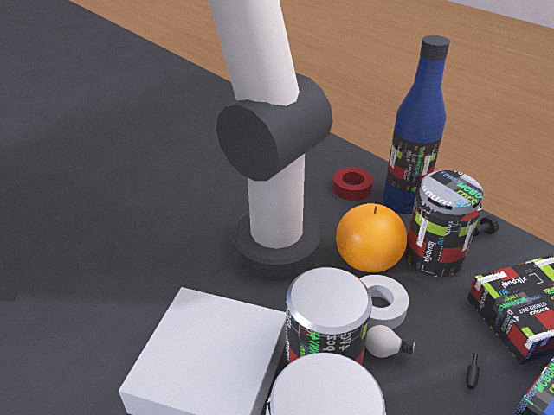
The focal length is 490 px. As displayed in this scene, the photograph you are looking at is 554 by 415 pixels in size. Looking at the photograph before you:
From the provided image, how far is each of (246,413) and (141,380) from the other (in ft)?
0.328

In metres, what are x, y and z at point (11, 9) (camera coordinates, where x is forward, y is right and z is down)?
(1.370, -0.739, -0.553)

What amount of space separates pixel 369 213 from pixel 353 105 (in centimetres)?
197.5

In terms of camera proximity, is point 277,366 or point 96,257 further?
point 96,257

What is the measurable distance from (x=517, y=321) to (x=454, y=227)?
11.0 centimetres

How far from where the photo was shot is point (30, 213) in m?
0.683

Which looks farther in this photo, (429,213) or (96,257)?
(96,257)

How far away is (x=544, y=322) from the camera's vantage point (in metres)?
0.487

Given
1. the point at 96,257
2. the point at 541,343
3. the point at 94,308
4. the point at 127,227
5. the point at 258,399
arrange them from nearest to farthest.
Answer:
1. the point at 258,399
2. the point at 541,343
3. the point at 94,308
4. the point at 96,257
5. the point at 127,227

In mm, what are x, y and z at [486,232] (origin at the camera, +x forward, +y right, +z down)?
(643, 273, 32)

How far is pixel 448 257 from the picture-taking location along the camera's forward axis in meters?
0.558

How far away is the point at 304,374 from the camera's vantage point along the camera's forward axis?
1.182 feet

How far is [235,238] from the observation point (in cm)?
59.2

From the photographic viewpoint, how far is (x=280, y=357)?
19.81 inches

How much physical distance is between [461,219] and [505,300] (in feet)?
0.307

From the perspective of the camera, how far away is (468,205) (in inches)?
20.27

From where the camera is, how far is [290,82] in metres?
0.468
